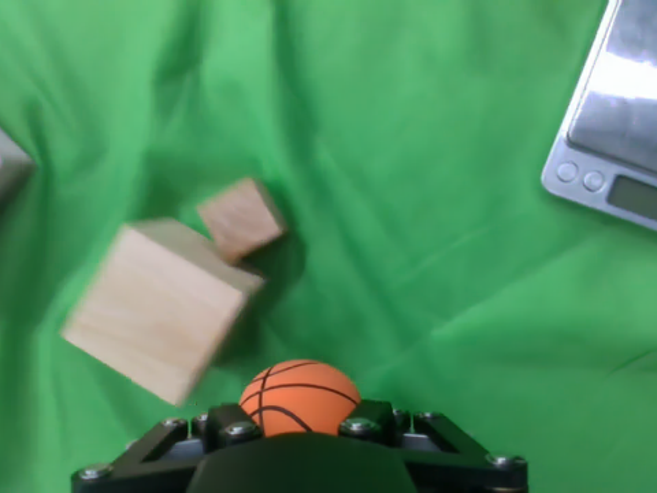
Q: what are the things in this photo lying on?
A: a wrinkled green cloth
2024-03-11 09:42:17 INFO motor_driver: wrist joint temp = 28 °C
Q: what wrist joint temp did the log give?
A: the log gave a wrist joint temp of 28 °c.
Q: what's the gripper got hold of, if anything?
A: it looks like it's holding a small orange ball with black lines, like a mini basketball.
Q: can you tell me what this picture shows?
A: a gripper with an orange basketball-style ball is over a green cloth, with two wooden blocks on the left and part of a silver digital scale at the upper right.
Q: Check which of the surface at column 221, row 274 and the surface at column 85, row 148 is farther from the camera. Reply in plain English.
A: Checking the surface at column 221, row 274 against the surface at column 85, row 148, the farther from the camera turns out to be the surface at column 85, row 148.
